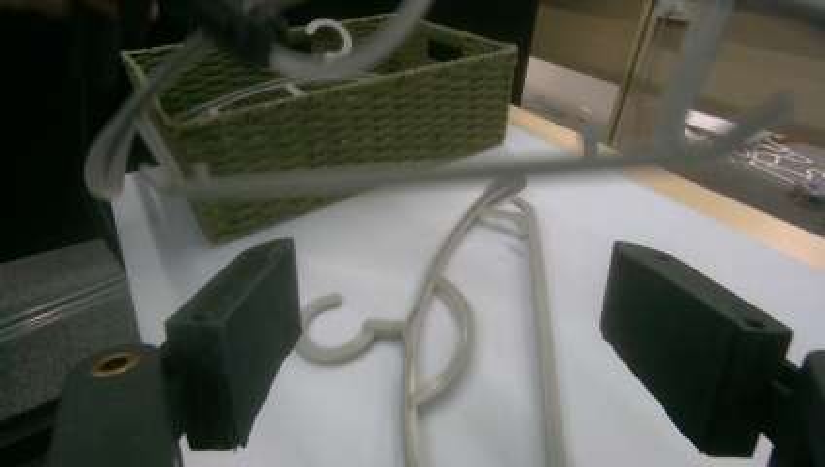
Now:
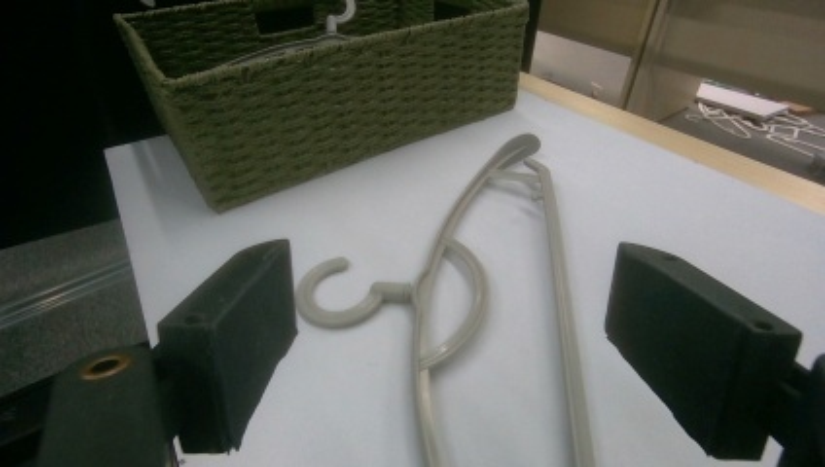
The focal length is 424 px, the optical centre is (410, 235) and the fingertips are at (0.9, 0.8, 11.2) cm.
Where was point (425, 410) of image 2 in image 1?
[413, 448]
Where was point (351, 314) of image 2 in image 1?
[344, 350]
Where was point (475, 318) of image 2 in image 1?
[462, 354]
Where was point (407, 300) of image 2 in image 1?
[397, 337]
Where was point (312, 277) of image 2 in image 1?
[307, 313]
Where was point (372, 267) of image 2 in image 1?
[365, 304]
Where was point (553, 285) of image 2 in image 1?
[536, 322]
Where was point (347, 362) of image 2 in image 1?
[339, 399]
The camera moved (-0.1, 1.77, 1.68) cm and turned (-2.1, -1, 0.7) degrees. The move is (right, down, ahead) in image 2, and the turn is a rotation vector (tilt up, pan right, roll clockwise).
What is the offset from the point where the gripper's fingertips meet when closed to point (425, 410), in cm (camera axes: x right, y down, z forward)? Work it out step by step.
Match in image 1: (413, 448)
Lens distortion: small
With the camera's turn undone = (413, 448) rotated by (2.1, 1, -0.7) degrees = (423, 429)
Parallax in y = 429 - 410 = 19 px
Pixels from centre = 429 - 235 = 194 px
Depth = (focal length * move down - pixels from centre * move ahead) / parallax = (424 * 1.77 - 194 * 1.68) / 19 = (750.48 - 325.92) / 19 = 424.56 / 19 = 22.3 cm
Right of the camera = (x - centre x) * depth / focal length = (425 - 410) * 22.3 / 424 = 0.8 cm
Down from the camera = (y - centre y) * depth / focal length = (410 - 235) * 22.3 / 424 = 9.2 cm
From the fingertips = (right, down, depth) - fingertips = (0.8, 9.2, 22.3) - (0.9, 0.8, 11.2) = (-0.1, 8.4, 11.1) cm
Is that point where the fingertips would close? no
